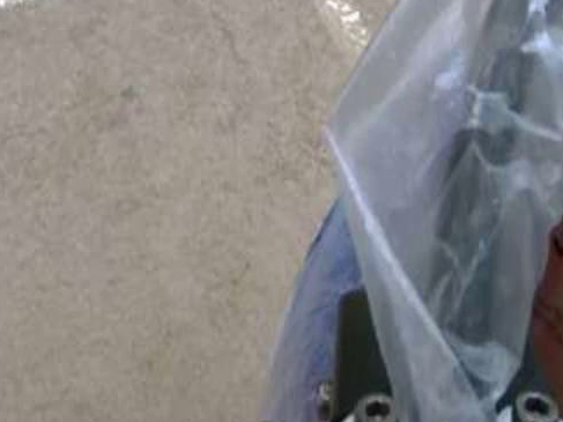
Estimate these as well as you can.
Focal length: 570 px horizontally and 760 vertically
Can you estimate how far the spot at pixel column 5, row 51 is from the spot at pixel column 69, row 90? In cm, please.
6.0
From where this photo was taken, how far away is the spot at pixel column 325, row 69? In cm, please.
58.6
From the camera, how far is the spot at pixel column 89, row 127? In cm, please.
52.0
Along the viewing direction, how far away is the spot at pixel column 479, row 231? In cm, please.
10.5
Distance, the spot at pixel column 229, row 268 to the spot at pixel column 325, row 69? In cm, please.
19.6
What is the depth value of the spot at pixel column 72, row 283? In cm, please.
46.3
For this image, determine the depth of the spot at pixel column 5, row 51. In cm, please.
53.8
